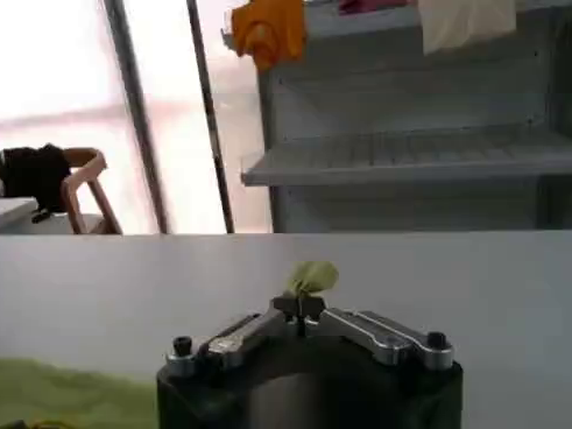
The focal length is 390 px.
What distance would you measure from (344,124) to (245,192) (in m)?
0.54

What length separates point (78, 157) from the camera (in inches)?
70.16

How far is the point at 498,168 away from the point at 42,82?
6.659 ft

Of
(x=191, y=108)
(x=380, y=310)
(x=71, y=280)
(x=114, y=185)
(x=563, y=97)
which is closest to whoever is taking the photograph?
(x=380, y=310)

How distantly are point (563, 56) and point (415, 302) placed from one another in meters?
1.15

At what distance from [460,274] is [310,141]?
1.01m

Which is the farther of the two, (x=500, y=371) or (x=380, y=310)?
(x=380, y=310)

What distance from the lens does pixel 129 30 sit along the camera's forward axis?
1.67 m

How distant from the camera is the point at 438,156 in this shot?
3.381 ft

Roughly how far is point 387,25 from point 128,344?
870mm

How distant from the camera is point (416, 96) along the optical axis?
125.8cm

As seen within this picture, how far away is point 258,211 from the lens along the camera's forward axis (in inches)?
65.53

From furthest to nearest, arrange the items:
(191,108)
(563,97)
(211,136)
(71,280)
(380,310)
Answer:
(191,108) > (563,97) > (211,136) > (71,280) > (380,310)

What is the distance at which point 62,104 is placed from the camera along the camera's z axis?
190.5 centimetres

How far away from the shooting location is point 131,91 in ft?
5.74

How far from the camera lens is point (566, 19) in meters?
1.07

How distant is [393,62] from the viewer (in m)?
1.24

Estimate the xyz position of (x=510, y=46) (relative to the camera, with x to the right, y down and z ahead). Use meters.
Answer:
(0.671, -0.502, 1.148)

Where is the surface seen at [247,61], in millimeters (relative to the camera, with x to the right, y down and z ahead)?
(-150, -596, 1514)

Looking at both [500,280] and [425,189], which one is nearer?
[500,280]

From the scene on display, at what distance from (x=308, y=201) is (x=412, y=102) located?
496 millimetres

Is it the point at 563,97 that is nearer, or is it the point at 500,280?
the point at 500,280

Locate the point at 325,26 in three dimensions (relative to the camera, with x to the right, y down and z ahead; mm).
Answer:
(95, -453, 934)
